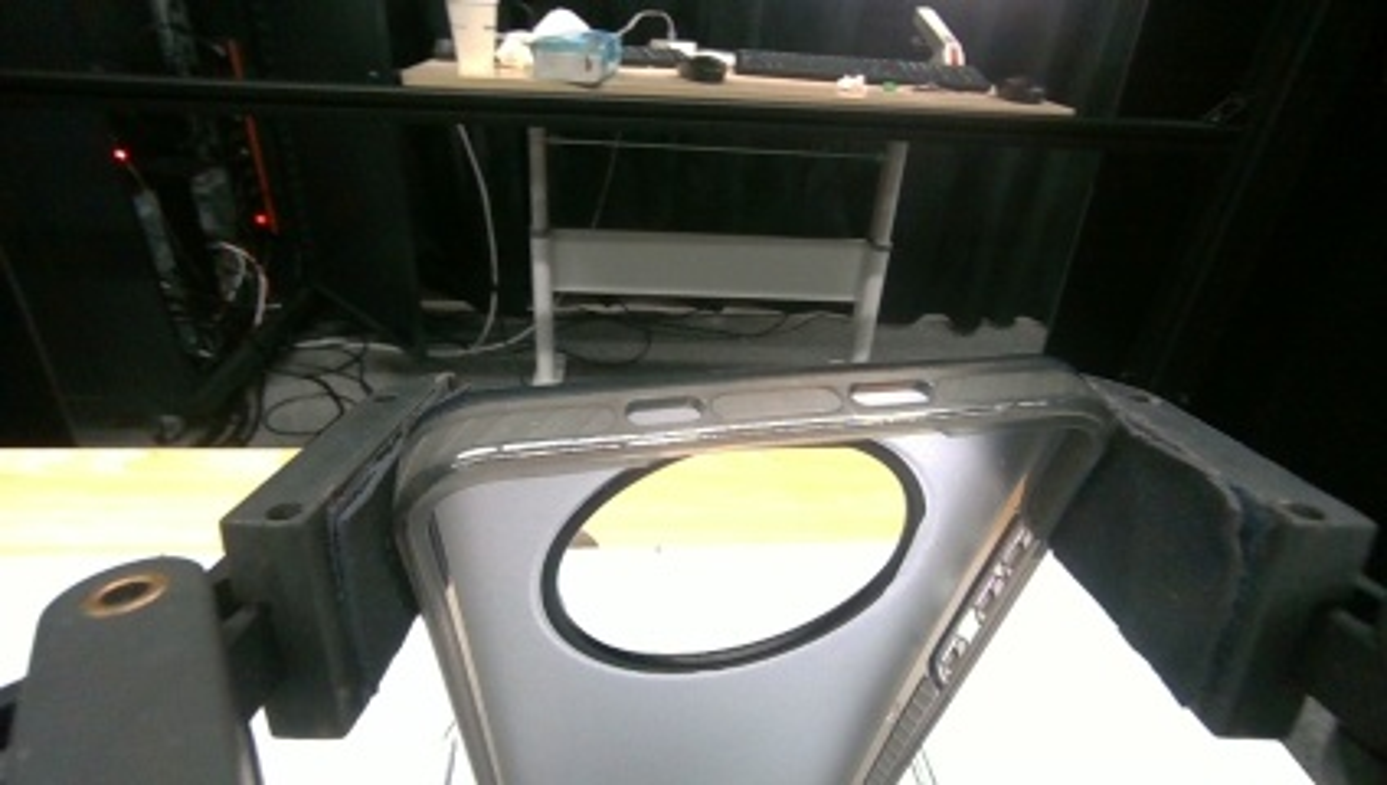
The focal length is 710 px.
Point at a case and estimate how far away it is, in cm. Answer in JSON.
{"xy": [878, 659], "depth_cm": 10.0}
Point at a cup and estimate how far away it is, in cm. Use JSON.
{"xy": [475, 67], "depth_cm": 110.3}
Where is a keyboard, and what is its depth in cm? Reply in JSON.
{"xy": [757, 60], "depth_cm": 126.5}
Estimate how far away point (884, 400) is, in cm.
7.5
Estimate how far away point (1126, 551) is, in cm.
8.4
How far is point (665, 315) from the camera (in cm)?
215.6
